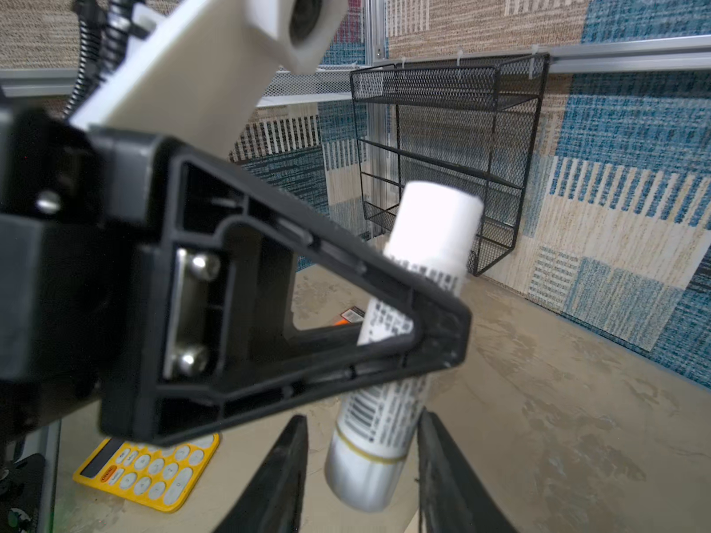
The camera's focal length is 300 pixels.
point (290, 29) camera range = 4 inches.
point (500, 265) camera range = 25 inches.
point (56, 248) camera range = 2 inches.
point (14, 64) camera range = 16 inches.
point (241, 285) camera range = 3 inches.
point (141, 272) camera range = 3 inches.
